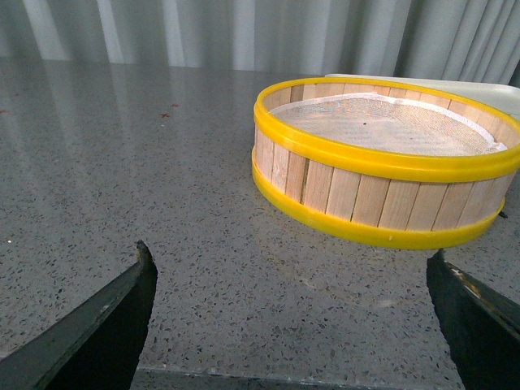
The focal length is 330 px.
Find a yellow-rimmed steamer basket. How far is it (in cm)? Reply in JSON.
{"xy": [391, 199], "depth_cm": 20.4}
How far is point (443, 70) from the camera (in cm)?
70.8
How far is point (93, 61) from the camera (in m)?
0.774
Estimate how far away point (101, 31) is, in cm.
71.5
